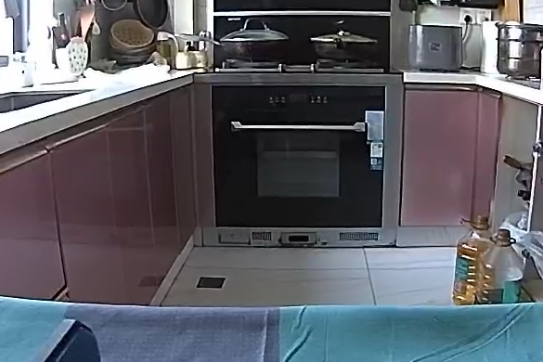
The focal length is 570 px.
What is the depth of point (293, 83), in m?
2.33
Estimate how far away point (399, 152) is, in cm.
240.1
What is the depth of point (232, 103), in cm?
233.7
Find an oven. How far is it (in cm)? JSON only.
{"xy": [300, 152], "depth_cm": 239.5}
